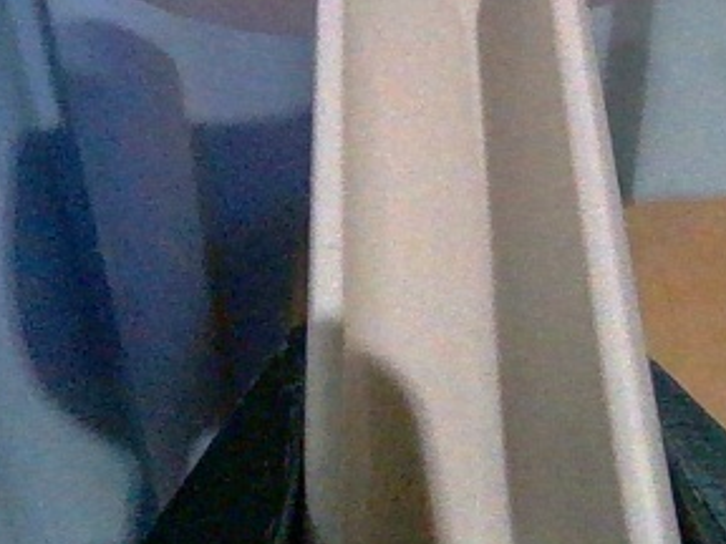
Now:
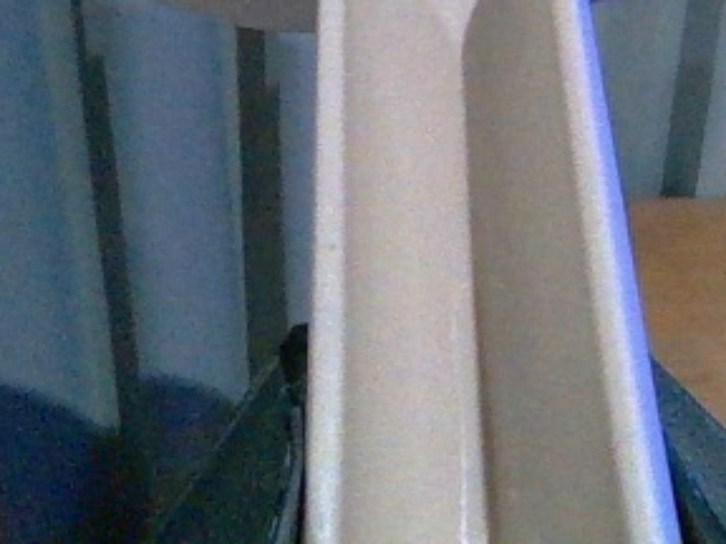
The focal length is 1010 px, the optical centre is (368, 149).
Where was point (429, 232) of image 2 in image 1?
moved
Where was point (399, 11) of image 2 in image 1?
moved
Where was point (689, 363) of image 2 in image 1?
hidden
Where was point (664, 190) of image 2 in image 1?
hidden
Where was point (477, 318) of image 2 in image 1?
moved
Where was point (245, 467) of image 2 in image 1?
on the gripper
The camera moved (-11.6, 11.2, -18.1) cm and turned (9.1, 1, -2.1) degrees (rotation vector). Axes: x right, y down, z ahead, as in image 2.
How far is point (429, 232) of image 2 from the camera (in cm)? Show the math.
Same point in image 1: it moved, so can't triangulate
Depth by eye ~ 10.4 cm
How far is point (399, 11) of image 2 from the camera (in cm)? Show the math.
Same point in image 1: it moved, so can't triangulate
Depth by eye ~ 11.8 cm
